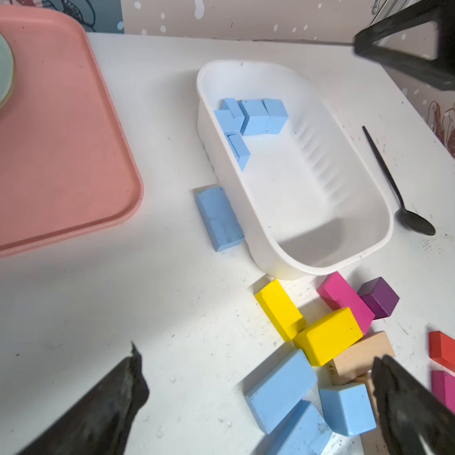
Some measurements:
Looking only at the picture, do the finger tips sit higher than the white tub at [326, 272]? no
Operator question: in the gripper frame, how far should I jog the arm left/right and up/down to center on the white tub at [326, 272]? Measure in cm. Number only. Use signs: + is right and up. (5.9, -4.3)
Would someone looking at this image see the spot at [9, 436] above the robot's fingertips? no
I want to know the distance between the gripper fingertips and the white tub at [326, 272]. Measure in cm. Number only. 13.3
